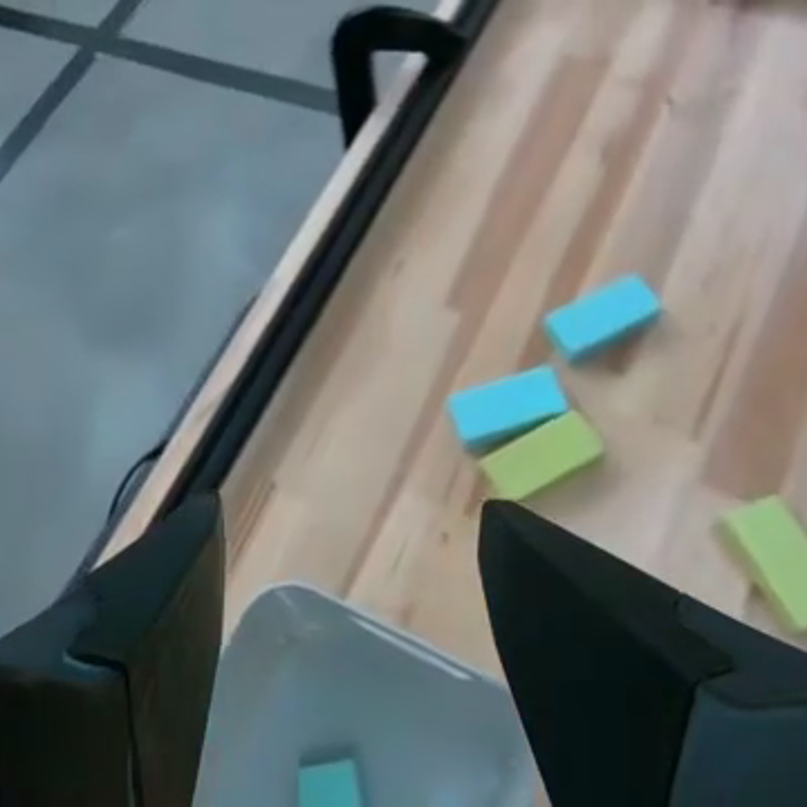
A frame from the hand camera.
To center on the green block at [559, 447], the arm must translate right.
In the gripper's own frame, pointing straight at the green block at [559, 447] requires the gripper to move down.
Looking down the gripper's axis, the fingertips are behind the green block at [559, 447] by 10 in.
